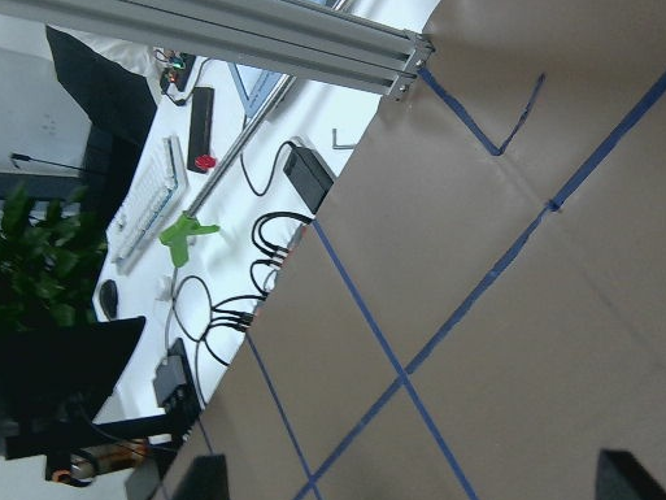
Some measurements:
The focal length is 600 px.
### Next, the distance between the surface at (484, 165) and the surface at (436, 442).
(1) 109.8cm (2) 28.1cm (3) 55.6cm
2

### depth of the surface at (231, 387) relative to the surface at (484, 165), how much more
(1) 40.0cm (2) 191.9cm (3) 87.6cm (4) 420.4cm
1

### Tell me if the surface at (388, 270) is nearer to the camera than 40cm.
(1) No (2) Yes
1

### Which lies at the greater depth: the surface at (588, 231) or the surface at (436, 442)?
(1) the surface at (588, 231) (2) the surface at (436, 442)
2

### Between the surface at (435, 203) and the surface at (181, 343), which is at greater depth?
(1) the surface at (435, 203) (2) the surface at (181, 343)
2

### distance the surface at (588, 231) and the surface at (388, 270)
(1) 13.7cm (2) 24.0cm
2

